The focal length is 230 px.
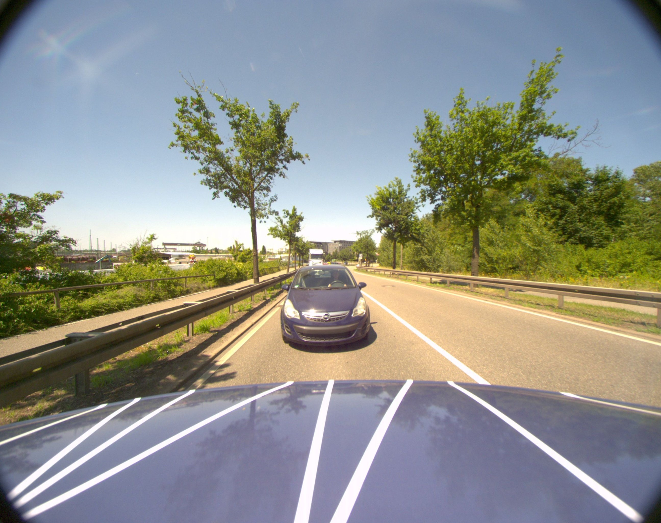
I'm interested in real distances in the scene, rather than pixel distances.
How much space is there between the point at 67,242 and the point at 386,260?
42.6 metres

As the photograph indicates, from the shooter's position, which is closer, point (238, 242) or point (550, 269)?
point (550, 269)

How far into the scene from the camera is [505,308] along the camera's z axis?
7481 mm

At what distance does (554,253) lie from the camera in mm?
15532

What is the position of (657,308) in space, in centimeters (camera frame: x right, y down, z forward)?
(623, 84, 444)

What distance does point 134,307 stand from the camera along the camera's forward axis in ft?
25.3

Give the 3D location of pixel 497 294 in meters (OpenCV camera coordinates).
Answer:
(7.30, 1.34, 10.21)

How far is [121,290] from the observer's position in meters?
8.72

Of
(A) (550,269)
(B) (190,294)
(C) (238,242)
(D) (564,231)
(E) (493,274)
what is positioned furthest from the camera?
(C) (238,242)

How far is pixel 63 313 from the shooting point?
5.72m

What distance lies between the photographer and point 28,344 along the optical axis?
4561 mm

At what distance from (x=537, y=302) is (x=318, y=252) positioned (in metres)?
35.5

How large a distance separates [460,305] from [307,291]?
5710 mm

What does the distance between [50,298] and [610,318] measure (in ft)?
45.4

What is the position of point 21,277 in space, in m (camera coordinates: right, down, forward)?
(-8.66, 0.38, 6.49)

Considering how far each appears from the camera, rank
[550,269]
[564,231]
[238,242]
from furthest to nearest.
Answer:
1. [238,242]
2. [564,231]
3. [550,269]

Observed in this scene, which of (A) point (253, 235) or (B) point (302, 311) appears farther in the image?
(A) point (253, 235)

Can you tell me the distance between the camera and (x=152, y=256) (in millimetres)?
16384

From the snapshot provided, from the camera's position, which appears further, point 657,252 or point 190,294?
point 657,252

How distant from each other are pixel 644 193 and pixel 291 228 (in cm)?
4253

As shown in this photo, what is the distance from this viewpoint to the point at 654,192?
3034 centimetres

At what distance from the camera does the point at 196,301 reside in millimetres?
9736

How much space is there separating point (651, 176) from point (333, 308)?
49.9 metres
